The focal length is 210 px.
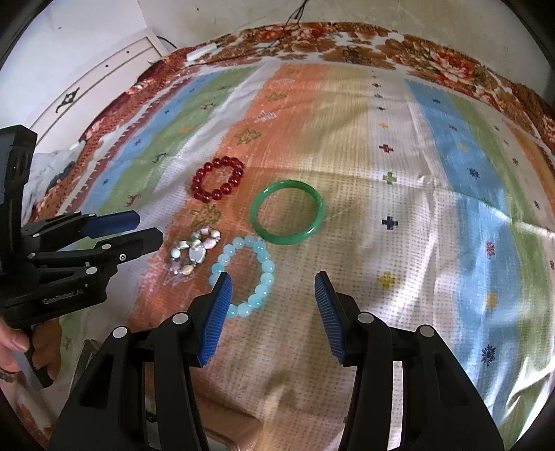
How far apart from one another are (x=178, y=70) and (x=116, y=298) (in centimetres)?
85.2

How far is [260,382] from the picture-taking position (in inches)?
5.23

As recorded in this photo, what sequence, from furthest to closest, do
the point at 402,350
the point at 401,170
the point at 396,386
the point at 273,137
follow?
the point at 273,137, the point at 401,170, the point at 396,386, the point at 402,350

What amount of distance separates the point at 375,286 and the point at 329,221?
74mm

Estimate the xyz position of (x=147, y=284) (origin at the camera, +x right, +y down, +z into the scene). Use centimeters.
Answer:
(-13.6, 6.0, 18.9)

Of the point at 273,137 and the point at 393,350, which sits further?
the point at 273,137

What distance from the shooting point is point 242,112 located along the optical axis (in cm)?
33.2

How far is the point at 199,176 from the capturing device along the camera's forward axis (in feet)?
0.849

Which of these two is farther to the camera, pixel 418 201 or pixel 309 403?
pixel 418 201

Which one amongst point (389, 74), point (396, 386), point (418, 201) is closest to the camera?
point (396, 386)

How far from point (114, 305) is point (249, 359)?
16.7 cm

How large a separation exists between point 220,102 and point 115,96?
739 mm

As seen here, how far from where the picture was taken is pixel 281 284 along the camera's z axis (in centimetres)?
17.6

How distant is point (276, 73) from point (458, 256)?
1.654ft

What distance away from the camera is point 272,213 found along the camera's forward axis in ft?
0.705

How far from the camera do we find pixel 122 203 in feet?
0.868

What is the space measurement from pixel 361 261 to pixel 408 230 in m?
0.059

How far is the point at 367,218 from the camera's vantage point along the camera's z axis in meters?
0.191

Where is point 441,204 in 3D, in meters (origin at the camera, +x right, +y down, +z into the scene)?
(0.178, -0.025, 0.180)

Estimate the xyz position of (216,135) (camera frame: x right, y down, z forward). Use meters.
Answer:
(-0.094, -0.146, 0.306)

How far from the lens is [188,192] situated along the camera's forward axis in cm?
25.1

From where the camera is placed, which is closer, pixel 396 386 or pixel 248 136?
pixel 396 386

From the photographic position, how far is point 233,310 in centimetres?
16.7
